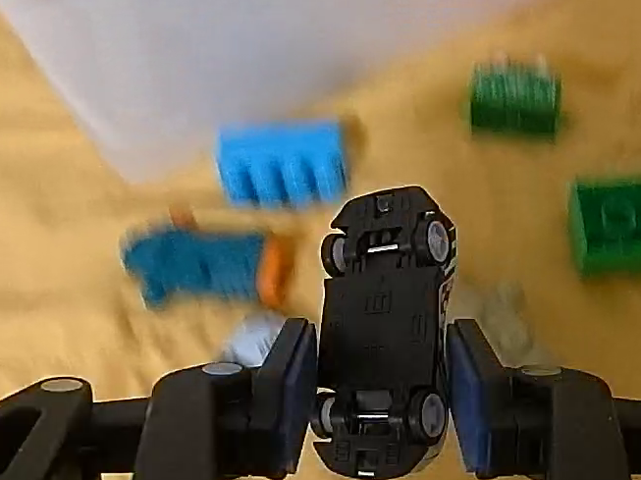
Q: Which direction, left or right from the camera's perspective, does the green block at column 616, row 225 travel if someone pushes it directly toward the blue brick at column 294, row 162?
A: left
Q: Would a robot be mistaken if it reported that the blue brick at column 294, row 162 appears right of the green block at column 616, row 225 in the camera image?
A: yes
